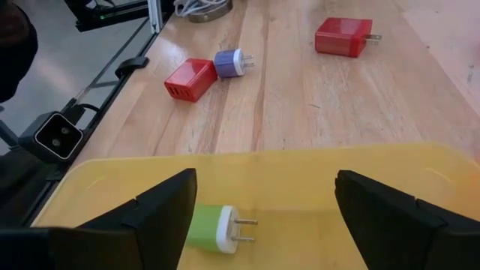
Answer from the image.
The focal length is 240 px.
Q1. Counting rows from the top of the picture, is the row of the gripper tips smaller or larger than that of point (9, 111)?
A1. The row number is larger for the gripper tips.

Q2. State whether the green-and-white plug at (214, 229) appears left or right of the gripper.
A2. left

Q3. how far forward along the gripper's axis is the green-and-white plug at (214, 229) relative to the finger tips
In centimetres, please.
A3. That'd be 3.3 centimeters.

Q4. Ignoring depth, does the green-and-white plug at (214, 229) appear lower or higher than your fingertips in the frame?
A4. In the frame, the green-and-white plug at (214, 229) appears lower than the fingertips.

